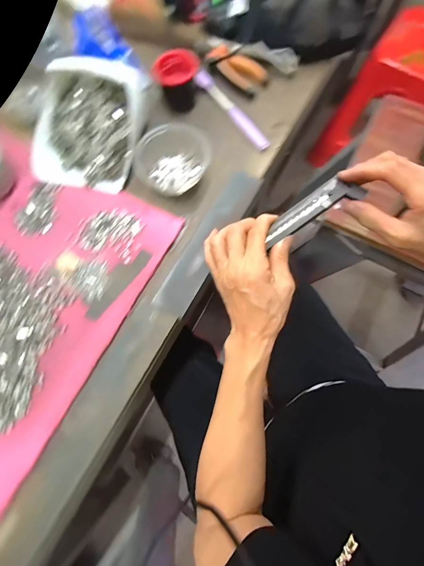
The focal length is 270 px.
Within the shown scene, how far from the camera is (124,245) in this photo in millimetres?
399

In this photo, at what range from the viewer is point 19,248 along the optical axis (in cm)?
40.3

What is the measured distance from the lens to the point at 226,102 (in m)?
0.473

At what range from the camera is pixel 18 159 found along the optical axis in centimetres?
42.6

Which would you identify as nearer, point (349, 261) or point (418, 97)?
point (349, 261)

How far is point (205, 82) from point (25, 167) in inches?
12.88

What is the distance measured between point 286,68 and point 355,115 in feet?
2.606

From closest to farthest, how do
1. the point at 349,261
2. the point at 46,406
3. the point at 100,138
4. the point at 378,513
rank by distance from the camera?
1. the point at 378,513
2. the point at 46,406
3. the point at 100,138
4. the point at 349,261

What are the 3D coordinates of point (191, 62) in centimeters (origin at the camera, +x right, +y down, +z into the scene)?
(-3.3, -36.0, 44.9)

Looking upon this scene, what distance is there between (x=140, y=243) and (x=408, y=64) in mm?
1024

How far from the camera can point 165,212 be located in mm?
415

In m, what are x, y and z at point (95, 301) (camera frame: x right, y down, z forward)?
(-0.161, 0.025, 0.381)

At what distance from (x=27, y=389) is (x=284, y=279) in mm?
348

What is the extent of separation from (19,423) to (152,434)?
73.5 cm

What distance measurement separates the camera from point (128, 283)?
391 millimetres

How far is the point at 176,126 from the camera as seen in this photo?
1.295 feet

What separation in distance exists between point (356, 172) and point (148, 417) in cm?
100.6

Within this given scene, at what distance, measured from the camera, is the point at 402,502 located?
17.7 cm

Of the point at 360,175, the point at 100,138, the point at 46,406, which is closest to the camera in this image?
the point at 360,175

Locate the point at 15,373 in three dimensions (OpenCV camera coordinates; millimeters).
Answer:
(-253, 116, 354)

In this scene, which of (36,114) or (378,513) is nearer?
(378,513)

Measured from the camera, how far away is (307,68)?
492 mm

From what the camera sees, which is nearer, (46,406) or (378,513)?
(378,513)
